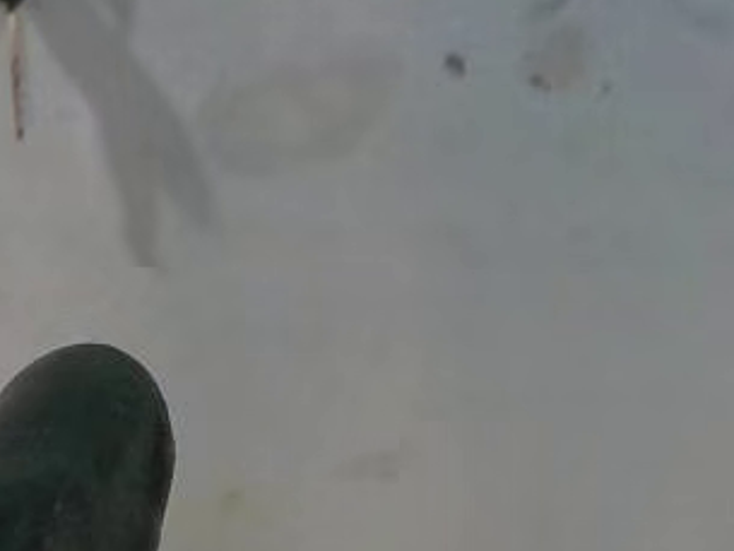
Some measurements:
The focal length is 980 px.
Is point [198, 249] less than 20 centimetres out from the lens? No.
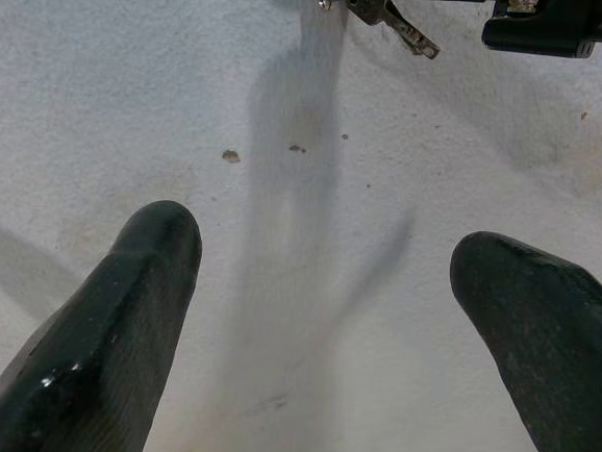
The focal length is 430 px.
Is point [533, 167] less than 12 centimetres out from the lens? No.
